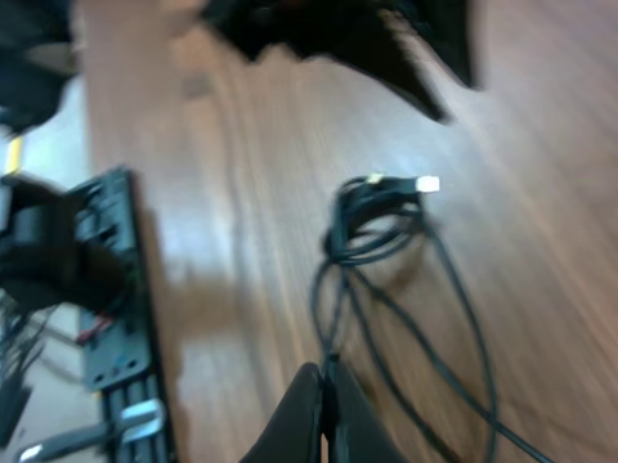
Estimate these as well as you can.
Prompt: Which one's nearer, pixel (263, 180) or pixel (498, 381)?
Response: That would be pixel (498, 381).

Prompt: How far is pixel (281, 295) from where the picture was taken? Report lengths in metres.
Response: Approximately 0.390 m.

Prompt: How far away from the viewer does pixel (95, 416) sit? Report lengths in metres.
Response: Maybe 0.373 m.

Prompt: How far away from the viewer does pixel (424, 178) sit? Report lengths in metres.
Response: It's 0.385 m away.

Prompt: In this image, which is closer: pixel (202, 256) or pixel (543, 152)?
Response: Pixel (543, 152) is the nearer one.

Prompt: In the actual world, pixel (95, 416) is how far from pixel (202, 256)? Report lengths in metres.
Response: My estimate is 0.169 m.

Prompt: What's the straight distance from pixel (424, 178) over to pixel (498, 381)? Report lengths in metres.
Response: Roughly 0.184 m in a straight line.

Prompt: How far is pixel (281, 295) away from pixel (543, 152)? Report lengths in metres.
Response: About 0.271 m apart.

